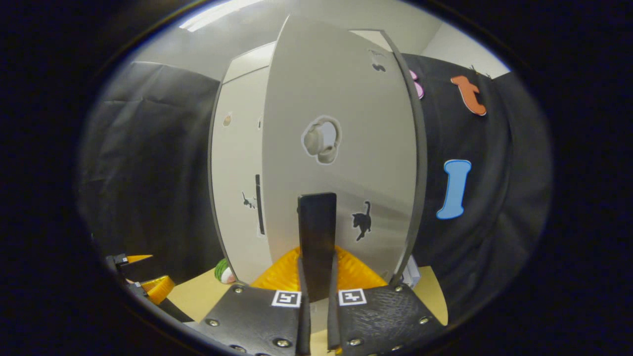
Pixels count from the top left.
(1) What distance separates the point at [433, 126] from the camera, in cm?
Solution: ~50.7 cm
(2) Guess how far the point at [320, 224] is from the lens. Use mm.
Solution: ~105 mm
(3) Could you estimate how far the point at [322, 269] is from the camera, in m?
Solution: ~0.106 m
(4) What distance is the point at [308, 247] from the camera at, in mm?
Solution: ~104 mm
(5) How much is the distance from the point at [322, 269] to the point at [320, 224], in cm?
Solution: ~4.4 cm
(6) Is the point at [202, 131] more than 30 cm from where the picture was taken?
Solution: yes
